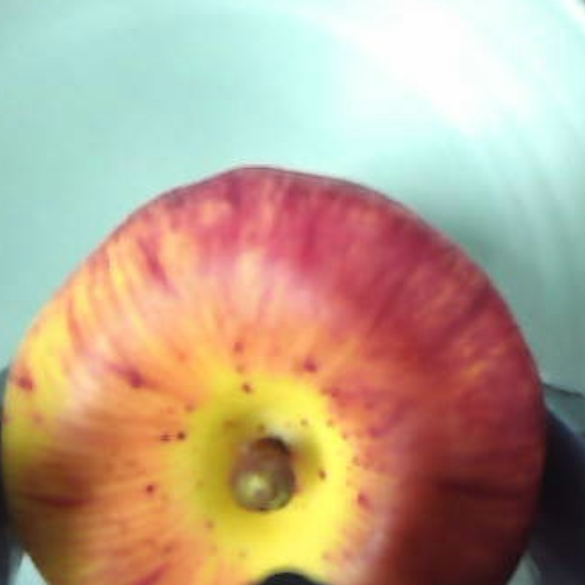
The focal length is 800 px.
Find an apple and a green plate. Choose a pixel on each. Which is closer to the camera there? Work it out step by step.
Apple: at (279, 379), depth: about 8.9 cm
Green plate: at (131, 22), depth: about 20.2 cm
Depths: 8.9 < 20.2
Closer to the camera: apple
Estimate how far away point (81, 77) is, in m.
0.199
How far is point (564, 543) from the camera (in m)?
0.105
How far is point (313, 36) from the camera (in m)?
0.193
